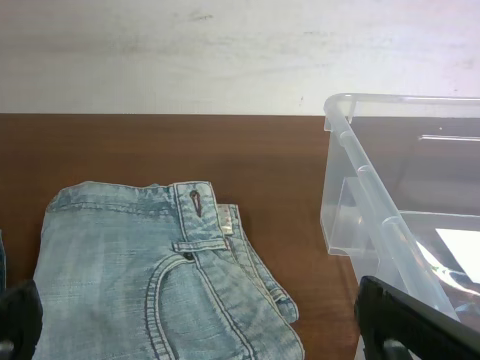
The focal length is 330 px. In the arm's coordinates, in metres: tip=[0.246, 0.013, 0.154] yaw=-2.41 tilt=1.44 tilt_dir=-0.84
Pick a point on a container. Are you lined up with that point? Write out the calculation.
Container: at (421, 209)
Where the gripper would land if lowered vertically: below the image
Gap right in the image: about 0.249 m
Gap up in the image: about 0.224 m
Image right, in the arm's axes = (cos(yaw), sin(yaw)) = (cos(-2.41), sin(-2.41)) = (-0.744, -0.668)
Image up, in the arm's axes = (-sin(yaw), cos(yaw)) = (0.668, -0.744)
Move = gap right * image right + gap up * image up = 0.249 * (-0.744, -0.668) + 0.224 * (0.668, -0.744) = (-0.036, -0.333) m
Target = tip + move = (0.246, 0.013) + (-0.036, -0.333) = (0.210, -0.320) m
Length of the move = sqrt((-0.036)^2 + (-0.333)^2) = 0.335 m
Lined up (within 0.02 m)? 0.335 >= 0.02, so no
